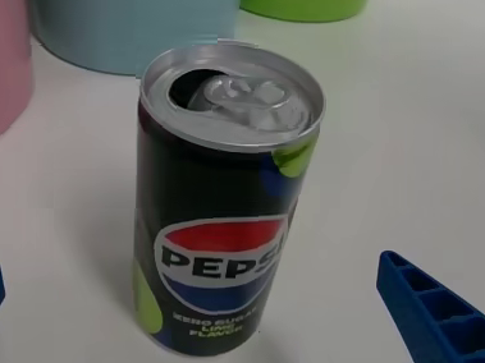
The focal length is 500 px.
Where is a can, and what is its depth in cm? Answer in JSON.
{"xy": [223, 156], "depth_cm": 12.5}
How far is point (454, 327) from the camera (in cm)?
11.7
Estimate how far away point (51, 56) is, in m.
0.34
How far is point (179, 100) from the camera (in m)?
0.14
